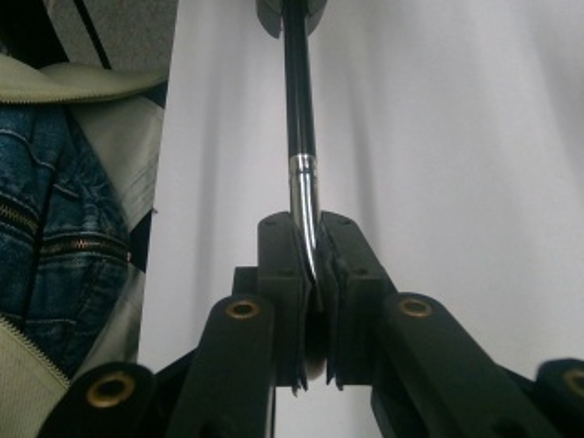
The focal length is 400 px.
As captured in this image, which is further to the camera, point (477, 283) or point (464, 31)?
point (464, 31)

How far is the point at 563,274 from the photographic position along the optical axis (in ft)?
0.635

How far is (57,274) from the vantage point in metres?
0.254

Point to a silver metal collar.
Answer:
[302,172]

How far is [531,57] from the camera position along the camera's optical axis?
235 millimetres

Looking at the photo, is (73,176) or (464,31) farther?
(73,176)

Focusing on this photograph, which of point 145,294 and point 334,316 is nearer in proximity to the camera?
point 334,316

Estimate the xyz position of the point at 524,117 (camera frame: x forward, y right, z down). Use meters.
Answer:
(0.222, 0.126, -0.055)

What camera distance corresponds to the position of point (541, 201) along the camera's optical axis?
206mm

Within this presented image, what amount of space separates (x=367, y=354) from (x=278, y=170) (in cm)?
15.3

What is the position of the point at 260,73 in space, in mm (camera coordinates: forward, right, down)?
(240, -20, -88)

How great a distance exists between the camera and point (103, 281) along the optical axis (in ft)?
0.899

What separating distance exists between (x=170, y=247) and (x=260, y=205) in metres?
0.052

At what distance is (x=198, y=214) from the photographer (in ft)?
0.694

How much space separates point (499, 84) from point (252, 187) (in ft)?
0.495

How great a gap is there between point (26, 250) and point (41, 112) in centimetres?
10.4

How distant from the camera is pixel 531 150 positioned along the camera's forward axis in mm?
216

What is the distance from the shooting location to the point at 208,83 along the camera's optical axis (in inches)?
9.41
